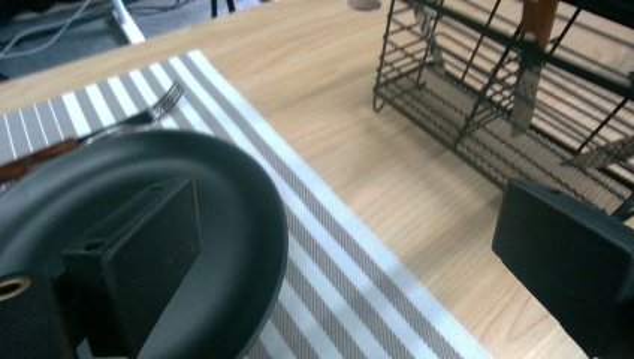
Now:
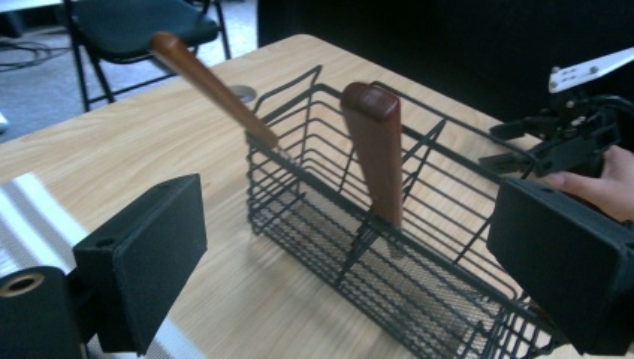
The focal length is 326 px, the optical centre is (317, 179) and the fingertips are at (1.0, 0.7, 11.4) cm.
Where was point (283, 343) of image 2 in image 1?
[396, 191]
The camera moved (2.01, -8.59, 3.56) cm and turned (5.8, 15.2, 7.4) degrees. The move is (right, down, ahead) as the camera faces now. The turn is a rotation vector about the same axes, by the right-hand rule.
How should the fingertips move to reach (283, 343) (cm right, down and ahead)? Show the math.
In image 1: (396, 191)
Lens distortion: small
Without the rotation = (396, 191) rotated by (-5.8, -15.2, -7.4) degrees = (311, 219)
Shift in y = 219 − 343 = -124 px
Pixels from centre = 219 − 179 = 40 px
Depth = (focal length × move down − pixels from centre × move ahead) ÷ shift = (326 × (-8.59) − 40 × 3.56) ÷ (-124) = (-2800.34 − 142.4) ÷ (-124) = -2942.74 ÷ (-124) = 23.7 cm
Right of the camera = (x − centre x) × depth ÷ focal length = (283 − 317) × 23.7 ÷ 326 = -2.5 cm
Down from the camera = (y − centre y) × depth ÷ focal length = (343 − 179) × 23.7 ÷ 326 = 11.9 cm
Offset = (right, down, depth) − fingertips = (-2.5, 11.9, 23.7) − (1.0, 0.7, 11.4) = (-3.5, 11.2, 12.3) cm
Would the fingertips close on that exact spot? no
